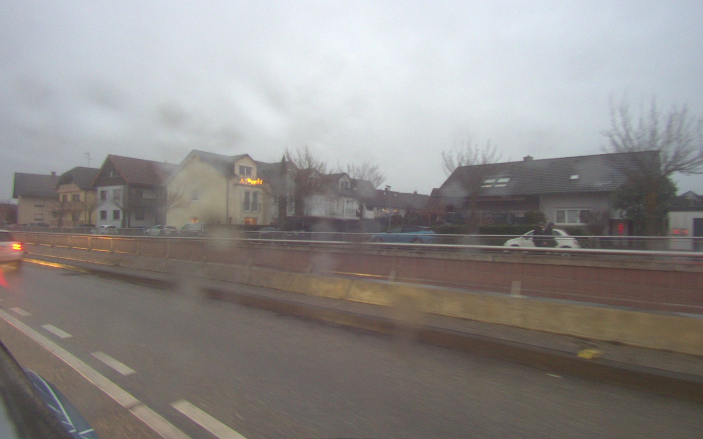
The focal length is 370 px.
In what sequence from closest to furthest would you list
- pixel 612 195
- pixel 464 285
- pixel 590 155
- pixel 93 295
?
pixel 93 295, pixel 464 285, pixel 612 195, pixel 590 155

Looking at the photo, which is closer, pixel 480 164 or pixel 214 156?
pixel 480 164

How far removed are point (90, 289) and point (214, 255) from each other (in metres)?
2.85

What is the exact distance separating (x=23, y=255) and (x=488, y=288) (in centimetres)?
1593

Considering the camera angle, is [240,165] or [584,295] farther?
[240,165]

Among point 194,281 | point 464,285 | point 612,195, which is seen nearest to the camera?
point 194,281

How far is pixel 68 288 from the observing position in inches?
350

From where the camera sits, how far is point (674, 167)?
433 inches

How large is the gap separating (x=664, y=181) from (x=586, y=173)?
21414mm

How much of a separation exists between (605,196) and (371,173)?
69.5ft

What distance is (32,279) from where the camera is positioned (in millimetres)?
10828

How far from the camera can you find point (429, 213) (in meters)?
33.9

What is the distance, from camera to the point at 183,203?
41177 mm

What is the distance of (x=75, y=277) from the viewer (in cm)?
1128

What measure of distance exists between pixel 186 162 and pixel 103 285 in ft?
112

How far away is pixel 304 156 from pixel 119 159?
28753 mm

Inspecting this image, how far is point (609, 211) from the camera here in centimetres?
2811

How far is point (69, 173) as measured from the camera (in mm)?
57381

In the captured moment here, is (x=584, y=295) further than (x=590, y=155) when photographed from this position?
No

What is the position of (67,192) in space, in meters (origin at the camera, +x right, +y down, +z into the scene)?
(-43.22, -3.92, 56.78)

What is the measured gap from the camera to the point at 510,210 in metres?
34.0

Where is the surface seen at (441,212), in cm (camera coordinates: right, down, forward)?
(893, -57, 3420)

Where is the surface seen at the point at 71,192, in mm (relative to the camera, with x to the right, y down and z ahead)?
(-42197, -3857, 56130)
